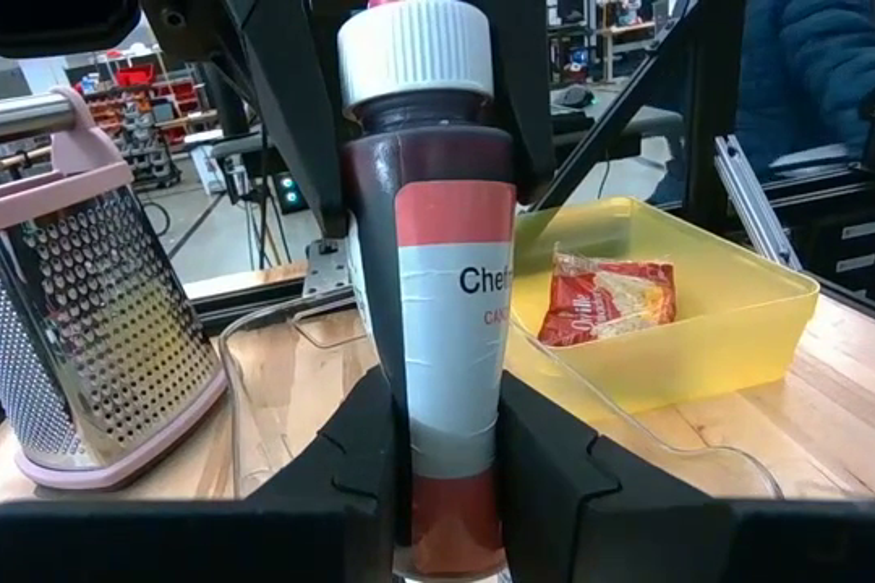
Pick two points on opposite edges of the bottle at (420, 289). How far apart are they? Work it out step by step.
True size ≈ 2.5 cm
Opposite edges: (357, 294), (509, 284)
Size in pixels = √((509 − 357)² + (294 − 284)²) = 152 px
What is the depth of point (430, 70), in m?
0.077
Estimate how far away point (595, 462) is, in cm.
6.7
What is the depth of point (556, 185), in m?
0.530
